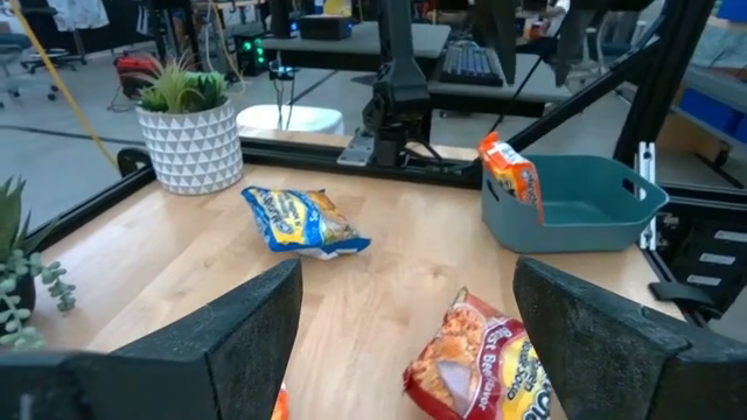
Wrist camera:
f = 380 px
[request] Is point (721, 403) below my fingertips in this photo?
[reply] Yes.
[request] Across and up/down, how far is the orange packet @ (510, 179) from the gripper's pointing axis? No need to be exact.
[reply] It's 14 cm to the right and 5 cm down.
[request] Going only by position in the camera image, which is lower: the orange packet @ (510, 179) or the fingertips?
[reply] The fingertips are lower in the camera image.
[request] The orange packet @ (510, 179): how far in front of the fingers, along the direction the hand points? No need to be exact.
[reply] Estimated 31 cm.
